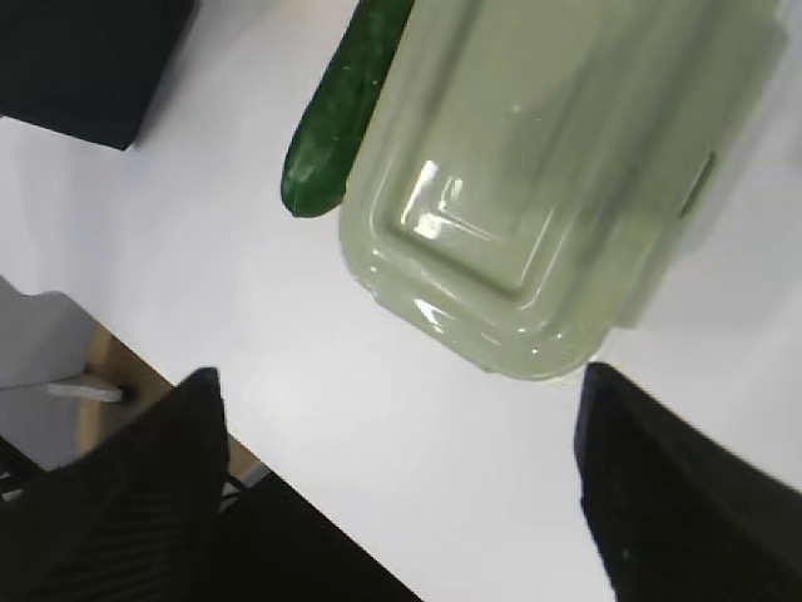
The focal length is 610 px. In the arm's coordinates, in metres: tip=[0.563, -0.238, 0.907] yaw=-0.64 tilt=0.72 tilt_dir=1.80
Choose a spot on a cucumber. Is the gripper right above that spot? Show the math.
Cucumber: at (332, 128)
Where the gripper would land: (524, 367)
Gap right in the picture ≈ -0.089 m
Gap up in the picture ≈ 0.087 m
Picture right, in the arm's axes = (cos(yaw), sin(yaw)) = (cos(-0.64), sin(-0.64)) = (0.802, -0.597)
Picture up, in the arm's axes = (-sin(yaw), cos(yaw)) = (0.597, 0.802)
Move = gap right · picture right + gap up · picture up = -0.089 · (0.802, -0.597) + 0.087 · (0.597, 0.802) = (-0.019, 0.123) m
New position = tip + move = (0.563, -0.238) + (-0.019, 0.123) = (0.544, -0.115) m
Distance to move = √((-0.019)² + 0.123²) = 0.124 m
Lined up (within 0.02 m)? 0.124 ≥ 0.02, so no
